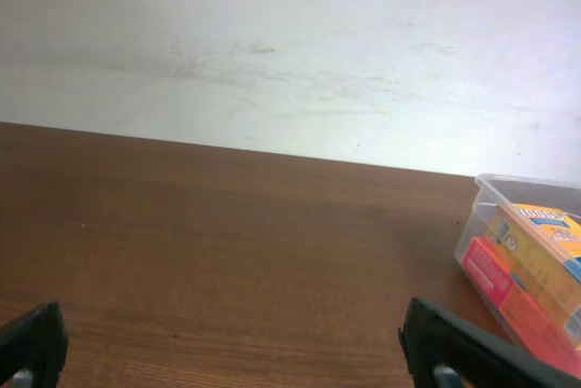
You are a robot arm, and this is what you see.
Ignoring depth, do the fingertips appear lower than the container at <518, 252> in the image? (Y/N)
Y.
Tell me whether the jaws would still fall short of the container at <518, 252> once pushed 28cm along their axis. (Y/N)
N.
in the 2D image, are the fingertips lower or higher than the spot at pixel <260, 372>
Higher.
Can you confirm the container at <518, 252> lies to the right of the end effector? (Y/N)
Y.
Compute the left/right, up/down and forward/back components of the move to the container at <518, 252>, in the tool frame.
Right 26.0cm, then down 11.8cm, then forward 19.6cm.
